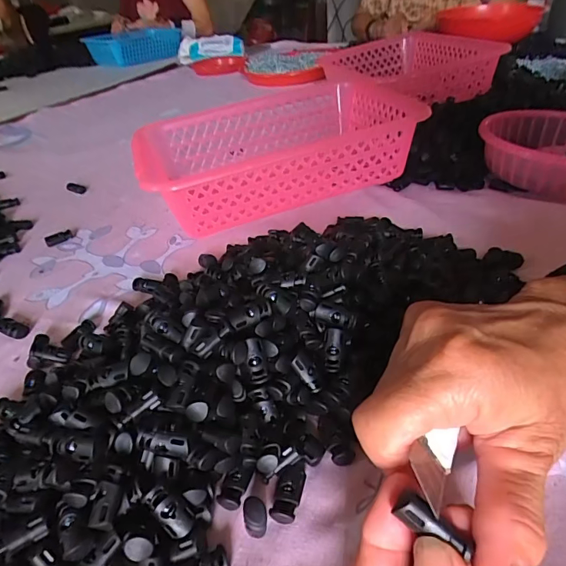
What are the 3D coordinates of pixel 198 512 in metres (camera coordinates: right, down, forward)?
(-0.042, 0.115, 0.217)

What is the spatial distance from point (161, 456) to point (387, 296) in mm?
176

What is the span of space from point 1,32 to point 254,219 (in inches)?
78.34

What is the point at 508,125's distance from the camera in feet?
1.705

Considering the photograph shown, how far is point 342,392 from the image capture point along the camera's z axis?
251 millimetres

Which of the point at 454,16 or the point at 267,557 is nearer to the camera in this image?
the point at 267,557

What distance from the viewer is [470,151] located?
528mm

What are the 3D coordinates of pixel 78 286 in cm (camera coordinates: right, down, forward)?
(-18.9, 0.3, 39.8)

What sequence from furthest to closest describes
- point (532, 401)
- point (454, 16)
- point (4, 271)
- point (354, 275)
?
point (454, 16)
point (4, 271)
point (354, 275)
point (532, 401)

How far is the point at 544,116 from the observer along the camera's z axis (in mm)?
521

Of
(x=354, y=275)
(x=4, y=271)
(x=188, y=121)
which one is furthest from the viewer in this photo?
(x=188, y=121)

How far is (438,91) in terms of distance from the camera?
2.041 ft

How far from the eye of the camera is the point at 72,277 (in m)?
0.411

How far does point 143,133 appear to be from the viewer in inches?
20.38

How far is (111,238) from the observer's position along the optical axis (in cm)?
46.2

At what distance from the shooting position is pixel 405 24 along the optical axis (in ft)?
3.861

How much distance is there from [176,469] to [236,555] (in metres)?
0.050

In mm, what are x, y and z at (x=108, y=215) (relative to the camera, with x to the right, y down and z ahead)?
(-206, -79, 508)

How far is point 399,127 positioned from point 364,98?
0.128 metres

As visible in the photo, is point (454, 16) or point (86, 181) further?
point (454, 16)

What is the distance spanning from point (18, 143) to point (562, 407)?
867mm

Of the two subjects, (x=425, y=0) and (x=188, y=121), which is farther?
(x=425, y=0)

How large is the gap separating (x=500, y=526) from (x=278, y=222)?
364 mm
